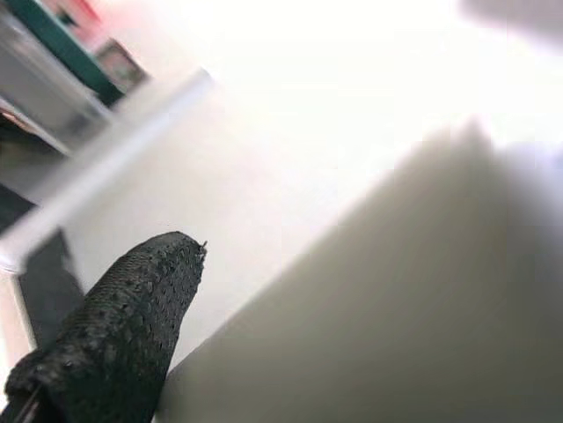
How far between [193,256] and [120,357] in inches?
1.52

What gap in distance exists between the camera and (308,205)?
0.583 metres

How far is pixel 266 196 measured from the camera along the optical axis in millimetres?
619

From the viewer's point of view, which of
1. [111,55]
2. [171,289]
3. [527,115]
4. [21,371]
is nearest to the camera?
[21,371]

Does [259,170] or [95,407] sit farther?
[259,170]

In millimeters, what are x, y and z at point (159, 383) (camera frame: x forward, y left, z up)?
(70, 24, -34)

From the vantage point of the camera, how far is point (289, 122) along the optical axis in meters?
0.690

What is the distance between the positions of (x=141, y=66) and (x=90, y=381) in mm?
958

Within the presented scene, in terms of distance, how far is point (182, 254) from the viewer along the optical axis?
0.086m

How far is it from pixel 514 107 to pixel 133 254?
68.2 centimetres

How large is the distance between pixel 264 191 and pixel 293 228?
0.102 m

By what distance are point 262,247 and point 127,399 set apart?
0.490 metres

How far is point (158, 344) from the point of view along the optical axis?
0.070m

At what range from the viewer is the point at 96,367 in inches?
2.33

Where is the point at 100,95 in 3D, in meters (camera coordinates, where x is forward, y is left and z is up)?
(0.781, 0.402, 0.253)

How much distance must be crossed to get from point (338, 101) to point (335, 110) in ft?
0.072

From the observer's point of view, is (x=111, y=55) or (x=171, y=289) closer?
(x=171, y=289)

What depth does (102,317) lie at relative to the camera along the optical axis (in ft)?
0.203

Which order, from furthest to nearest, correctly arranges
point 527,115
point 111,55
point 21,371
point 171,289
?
1. point 111,55
2. point 527,115
3. point 171,289
4. point 21,371

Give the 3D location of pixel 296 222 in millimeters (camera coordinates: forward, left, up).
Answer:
(568, -19, -18)

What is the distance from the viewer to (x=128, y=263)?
0.077m

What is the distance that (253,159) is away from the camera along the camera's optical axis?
669 mm

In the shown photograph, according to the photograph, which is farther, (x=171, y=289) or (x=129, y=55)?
(x=129, y=55)
